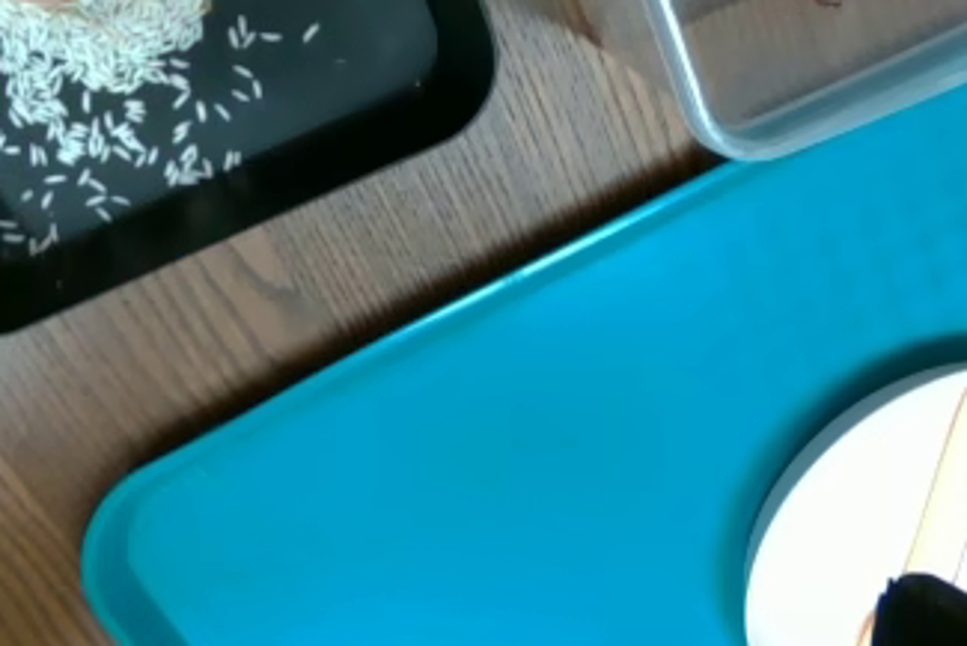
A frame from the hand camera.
**Is the closest approach of the TCP's axis to the black tray at (x=337, y=126) within 20 millimetres?
Options: No | Yes**
No

**Please estimate how far the black tray at (x=337, y=126) lies ahead of the gripper tips along its pointing axis.
Options: 233 millimetres | 452 millimetres**
233 millimetres

**What is the fingertip distance to the teal tray at (x=418, y=576)?
Options: 301 millimetres | 470 millimetres | 734 millimetres**
301 millimetres

